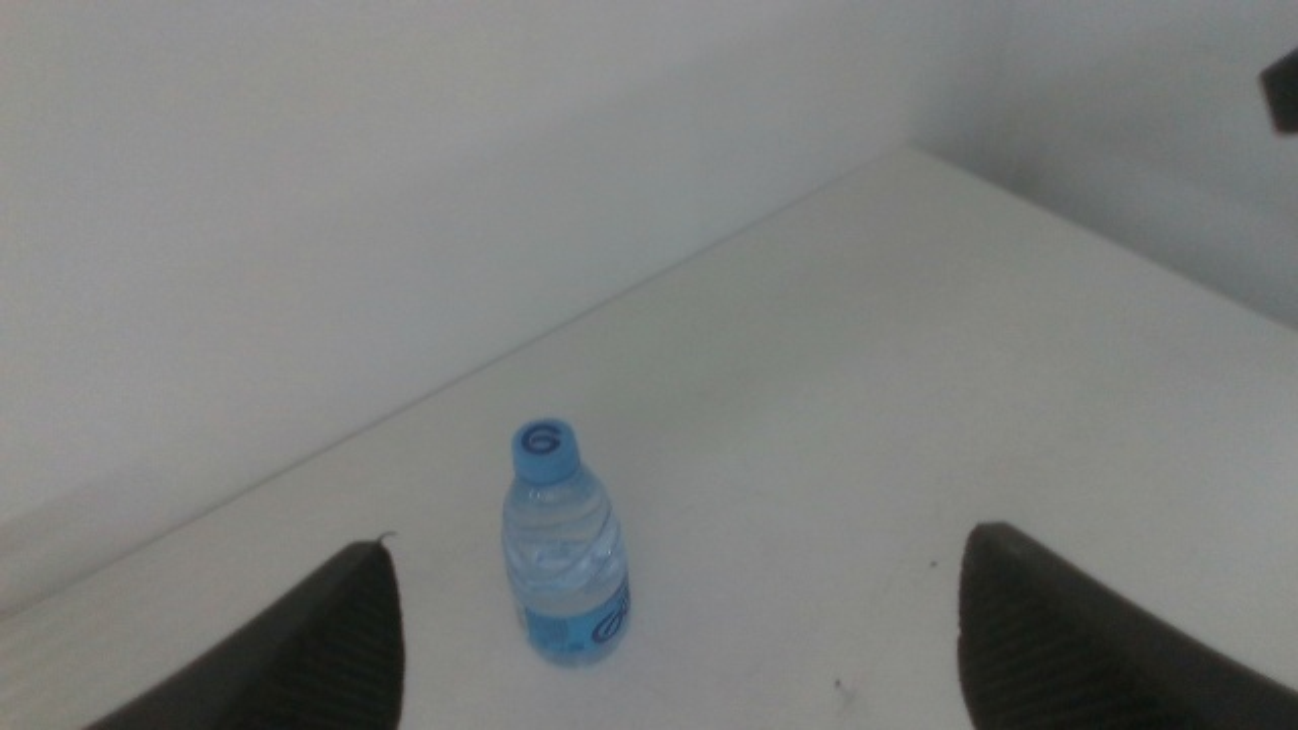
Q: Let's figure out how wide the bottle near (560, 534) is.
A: ~60 millimeters.
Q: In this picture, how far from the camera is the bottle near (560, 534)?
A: ~457 millimeters.
